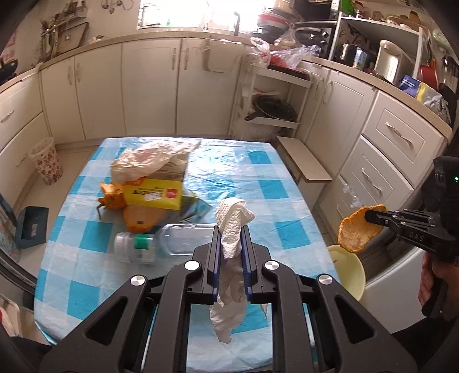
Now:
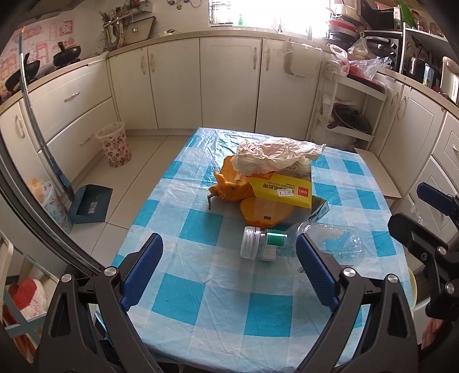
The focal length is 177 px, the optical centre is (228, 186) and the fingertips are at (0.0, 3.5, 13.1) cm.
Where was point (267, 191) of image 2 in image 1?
[136, 197]
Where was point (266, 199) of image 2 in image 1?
[136, 205]
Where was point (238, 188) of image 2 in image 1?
[116, 197]
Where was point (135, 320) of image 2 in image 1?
[59, 323]
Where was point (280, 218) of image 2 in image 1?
[153, 222]
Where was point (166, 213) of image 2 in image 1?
[70, 227]
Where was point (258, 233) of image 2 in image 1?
[126, 239]
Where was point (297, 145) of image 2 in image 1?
[173, 145]
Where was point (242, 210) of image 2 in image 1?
[125, 217]
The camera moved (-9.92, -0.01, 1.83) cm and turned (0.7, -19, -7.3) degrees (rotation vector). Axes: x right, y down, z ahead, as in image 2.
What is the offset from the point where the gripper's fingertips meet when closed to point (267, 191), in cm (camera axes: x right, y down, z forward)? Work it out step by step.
Match in image 1: (136, 197)
Lens distortion: too large to triangulate
Depth by eye ≈ 22.7 cm
Right of the camera = (x - centre x) · depth / focal length = (267 - 228) · 22.7 / 177 = 5.0 cm
Down from the camera = (y - centre y) · depth / focal length = (191 - 186) · 22.7 / 177 = 0.6 cm
From the fingertips = (right, down, depth) - fingertips = (5.0, 0.6, 22.7) - (0.0, 3.5, 13.1) = (5.0, -2.9, 9.6) cm
Between the fingers? no
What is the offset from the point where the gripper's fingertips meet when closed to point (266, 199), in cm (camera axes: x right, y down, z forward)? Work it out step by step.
Match in image 1: (136, 205)
Lens distortion: too large to triangulate
Depth by eye ≈ 22.6 cm
Right of the camera = (x - centre x) · depth / focal length = (266 - 228) · 22.6 / 177 = 4.9 cm
Down from the camera = (y - centre y) · depth / focal length = (199 - 186) · 22.6 / 177 = 1.7 cm
From the fingertips = (right, down, depth) - fingertips = (4.9, 1.7, 22.6) - (0.0, 3.5, 13.1) = (4.9, -1.8, 9.5) cm
Between the fingers? no
